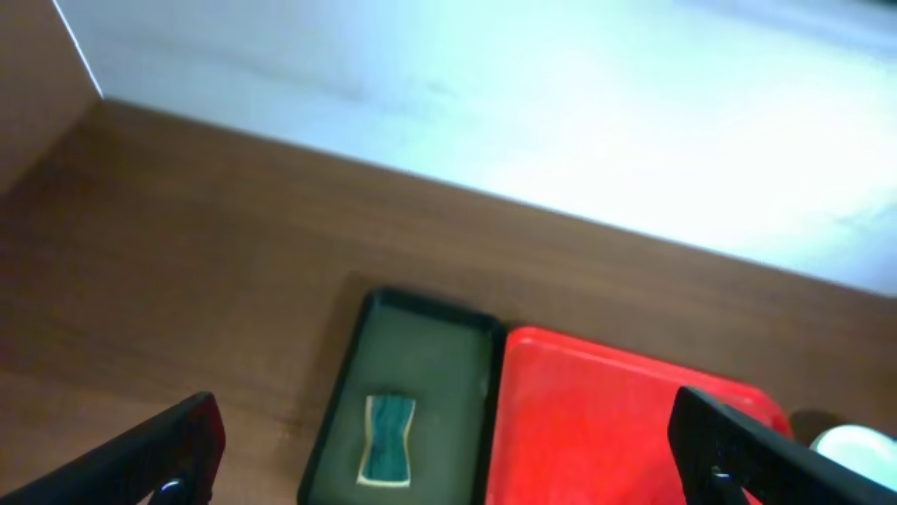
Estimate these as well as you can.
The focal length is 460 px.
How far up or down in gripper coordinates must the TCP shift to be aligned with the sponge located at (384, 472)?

Down 34.3 cm.

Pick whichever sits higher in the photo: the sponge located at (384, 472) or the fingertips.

The fingertips.

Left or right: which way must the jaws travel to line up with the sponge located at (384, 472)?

Left.

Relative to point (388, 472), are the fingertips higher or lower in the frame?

Higher.

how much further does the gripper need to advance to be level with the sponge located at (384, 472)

25.5 cm.

